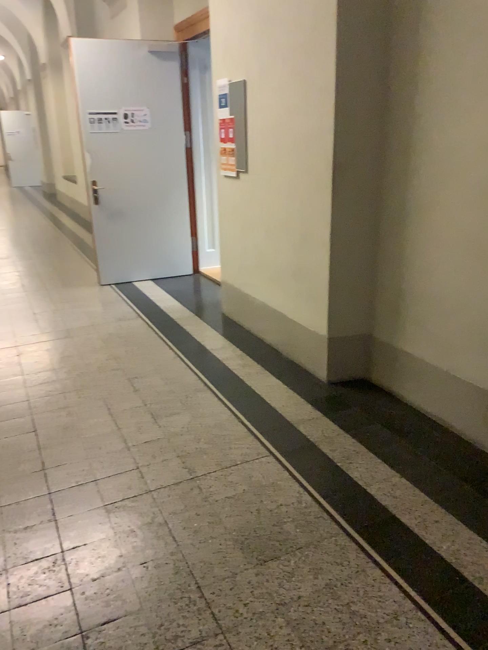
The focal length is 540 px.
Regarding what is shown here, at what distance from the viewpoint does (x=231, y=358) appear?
3770mm

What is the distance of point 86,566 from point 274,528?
2.36 ft

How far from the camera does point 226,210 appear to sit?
4.25 metres

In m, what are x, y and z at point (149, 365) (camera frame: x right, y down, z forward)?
(-0.63, 0.33, 3.68)

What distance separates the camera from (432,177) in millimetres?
2648

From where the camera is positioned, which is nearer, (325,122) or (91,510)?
(91,510)

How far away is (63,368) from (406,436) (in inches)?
89.1

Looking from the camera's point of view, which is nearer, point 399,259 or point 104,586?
point 104,586

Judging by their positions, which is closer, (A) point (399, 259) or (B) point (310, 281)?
(A) point (399, 259)

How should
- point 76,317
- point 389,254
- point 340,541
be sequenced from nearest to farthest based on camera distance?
point 340,541 → point 389,254 → point 76,317

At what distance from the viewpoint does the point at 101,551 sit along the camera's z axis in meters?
2.04

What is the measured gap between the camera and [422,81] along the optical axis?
2.61 meters

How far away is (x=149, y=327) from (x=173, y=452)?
1.89 m

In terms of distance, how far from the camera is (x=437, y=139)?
8.46 feet

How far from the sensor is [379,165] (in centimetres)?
302

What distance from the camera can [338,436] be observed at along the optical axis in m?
2.77

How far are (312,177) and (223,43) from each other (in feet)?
5.07

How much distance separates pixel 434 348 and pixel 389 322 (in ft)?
1.26

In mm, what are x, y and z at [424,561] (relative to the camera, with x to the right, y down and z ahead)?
(654, 877, 1945)

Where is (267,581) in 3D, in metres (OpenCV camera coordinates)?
(0.08, 0.92, 1.88)

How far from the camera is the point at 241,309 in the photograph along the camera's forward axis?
14.4 feet

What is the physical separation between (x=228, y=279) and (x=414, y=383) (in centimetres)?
197

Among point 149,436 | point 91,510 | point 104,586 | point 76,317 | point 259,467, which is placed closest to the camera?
point 104,586
